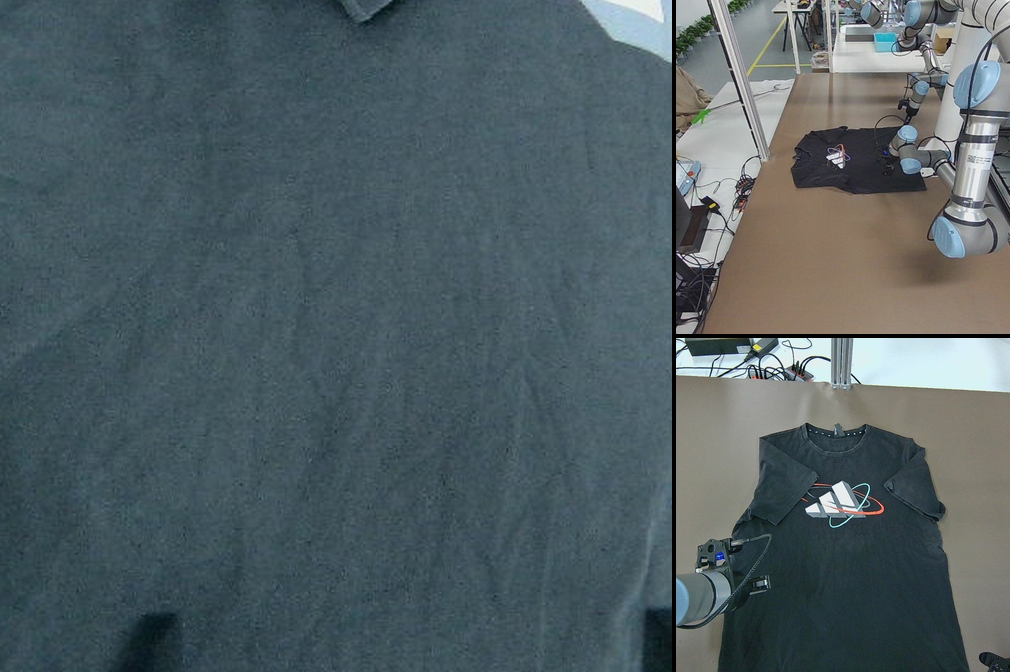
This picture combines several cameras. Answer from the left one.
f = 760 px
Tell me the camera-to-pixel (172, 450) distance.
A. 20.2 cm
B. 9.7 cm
A
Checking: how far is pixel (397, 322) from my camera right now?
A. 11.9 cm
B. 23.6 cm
B
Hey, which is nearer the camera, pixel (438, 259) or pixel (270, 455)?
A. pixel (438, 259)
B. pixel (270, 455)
B
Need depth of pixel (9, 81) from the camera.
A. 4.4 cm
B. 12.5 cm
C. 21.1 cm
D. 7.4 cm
C
